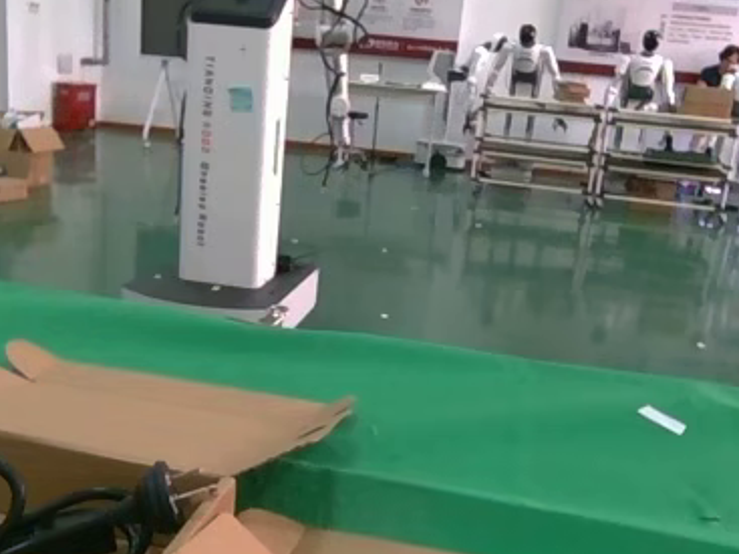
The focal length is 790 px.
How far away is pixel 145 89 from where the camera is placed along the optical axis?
698.9 centimetres

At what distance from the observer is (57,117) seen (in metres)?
6.698

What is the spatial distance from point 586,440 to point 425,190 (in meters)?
5.392

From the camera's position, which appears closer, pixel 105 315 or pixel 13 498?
pixel 13 498

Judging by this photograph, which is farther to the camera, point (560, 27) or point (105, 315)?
point (560, 27)

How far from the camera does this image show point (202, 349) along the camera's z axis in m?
0.757

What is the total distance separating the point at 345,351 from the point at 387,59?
20.109 ft

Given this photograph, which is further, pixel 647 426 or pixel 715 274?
pixel 715 274

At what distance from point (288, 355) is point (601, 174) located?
5526 mm

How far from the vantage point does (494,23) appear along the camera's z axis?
6398 millimetres

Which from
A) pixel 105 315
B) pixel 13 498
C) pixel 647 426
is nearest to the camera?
pixel 13 498

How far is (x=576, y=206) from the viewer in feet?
19.080

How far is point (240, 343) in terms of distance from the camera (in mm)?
776

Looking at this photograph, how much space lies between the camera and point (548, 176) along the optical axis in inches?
245.75

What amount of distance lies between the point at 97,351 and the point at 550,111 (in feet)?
18.325

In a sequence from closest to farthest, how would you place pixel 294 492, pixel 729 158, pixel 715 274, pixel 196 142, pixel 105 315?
pixel 294 492 < pixel 105 315 < pixel 196 142 < pixel 715 274 < pixel 729 158

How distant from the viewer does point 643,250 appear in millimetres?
4800

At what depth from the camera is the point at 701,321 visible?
3612 mm

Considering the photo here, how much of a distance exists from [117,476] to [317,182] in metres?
5.507

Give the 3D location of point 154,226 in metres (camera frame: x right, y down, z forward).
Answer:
(-1.204, -0.279, 4.416)

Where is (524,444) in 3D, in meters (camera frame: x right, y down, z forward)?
(0.119, 0.129, 0.604)

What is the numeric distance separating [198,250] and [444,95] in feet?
13.754

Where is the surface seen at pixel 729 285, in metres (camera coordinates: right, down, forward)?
(1.942, 0.045, 4.242)
